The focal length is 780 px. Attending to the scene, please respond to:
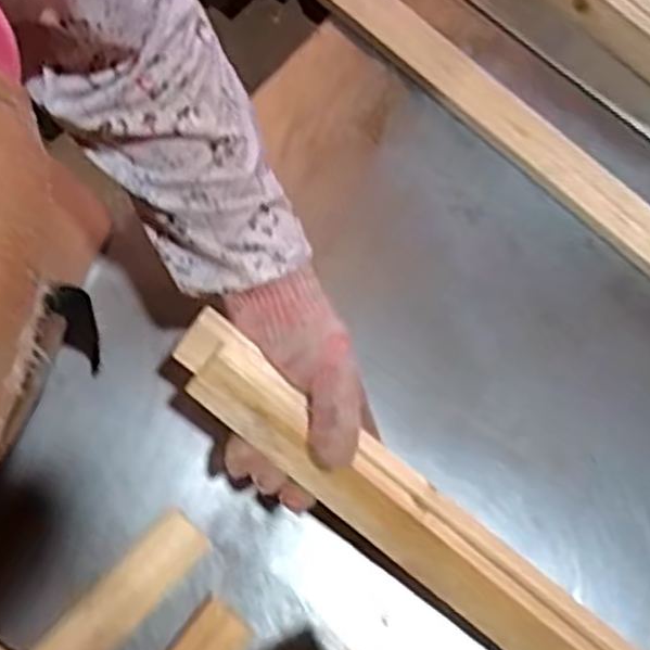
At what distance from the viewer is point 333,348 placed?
0.458 metres

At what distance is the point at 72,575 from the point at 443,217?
394 millimetres

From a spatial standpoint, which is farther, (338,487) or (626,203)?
(626,203)

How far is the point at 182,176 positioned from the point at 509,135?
32.2 cm

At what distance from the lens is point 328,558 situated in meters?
0.560

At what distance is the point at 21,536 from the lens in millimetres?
545

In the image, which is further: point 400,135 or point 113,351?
point 400,135

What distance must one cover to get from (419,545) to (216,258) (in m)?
0.215

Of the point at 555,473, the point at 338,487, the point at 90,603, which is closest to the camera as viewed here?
the point at 338,487

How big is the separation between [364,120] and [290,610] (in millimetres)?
393

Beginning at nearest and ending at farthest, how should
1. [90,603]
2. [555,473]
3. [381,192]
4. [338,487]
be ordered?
1. [338,487]
2. [90,603]
3. [555,473]
4. [381,192]

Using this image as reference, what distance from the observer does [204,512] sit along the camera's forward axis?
561 millimetres

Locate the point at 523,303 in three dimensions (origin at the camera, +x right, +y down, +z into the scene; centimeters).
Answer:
(15.3, -1.5, 61.4)

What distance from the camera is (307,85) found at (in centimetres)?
66.8

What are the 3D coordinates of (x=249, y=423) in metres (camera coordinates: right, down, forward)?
(-0.047, 0.061, 0.475)

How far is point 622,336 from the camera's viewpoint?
23.93 inches

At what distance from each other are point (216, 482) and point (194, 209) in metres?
0.225

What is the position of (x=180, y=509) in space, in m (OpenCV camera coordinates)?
(-0.106, 0.136, 0.559)

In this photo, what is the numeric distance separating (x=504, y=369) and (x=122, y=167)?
32.4cm

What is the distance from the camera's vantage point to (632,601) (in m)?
0.562

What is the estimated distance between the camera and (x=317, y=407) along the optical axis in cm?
45.0

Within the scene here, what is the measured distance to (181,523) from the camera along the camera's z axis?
1.801 feet
